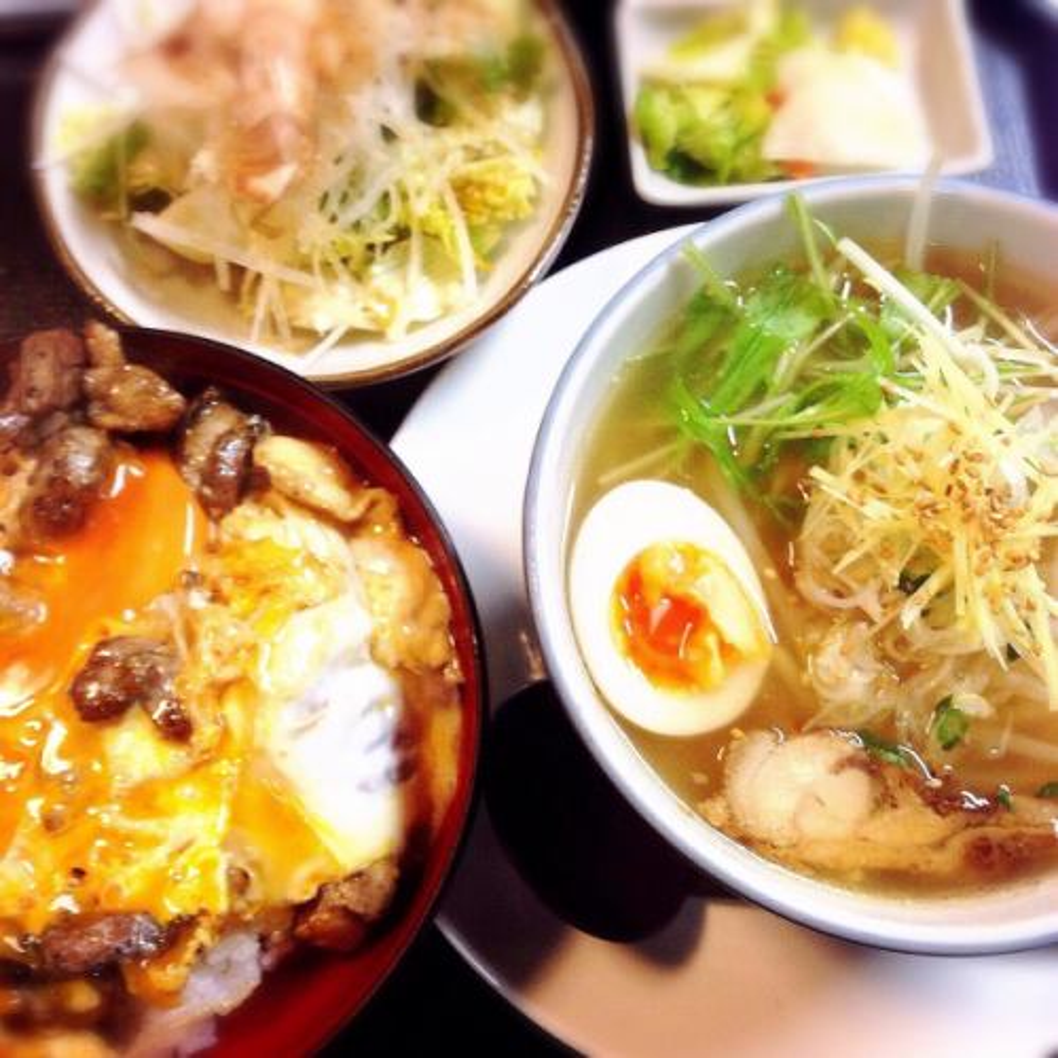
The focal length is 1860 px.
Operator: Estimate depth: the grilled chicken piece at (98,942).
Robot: 0.346 metres
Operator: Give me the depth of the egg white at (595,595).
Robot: 0.376 metres
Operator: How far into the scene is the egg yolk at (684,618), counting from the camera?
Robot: 0.380 metres
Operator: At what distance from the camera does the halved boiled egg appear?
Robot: 0.380 metres
